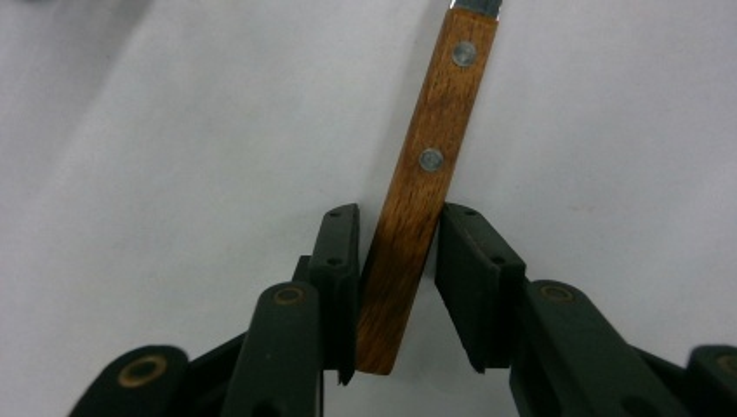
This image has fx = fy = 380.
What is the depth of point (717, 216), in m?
0.108
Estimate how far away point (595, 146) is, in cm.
10.6
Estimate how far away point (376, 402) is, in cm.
11.3
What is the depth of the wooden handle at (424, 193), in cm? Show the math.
Real size: about 1.3 cm
Edges: (392, 183), (443, 199)
Size in the image = sqrt((443 - 392)^2 + (199 - 183)^2) = 53 px
Distance from the camera = focal length * real size / size in the image = 380 * 1.3 / 53 = 9.3 cm
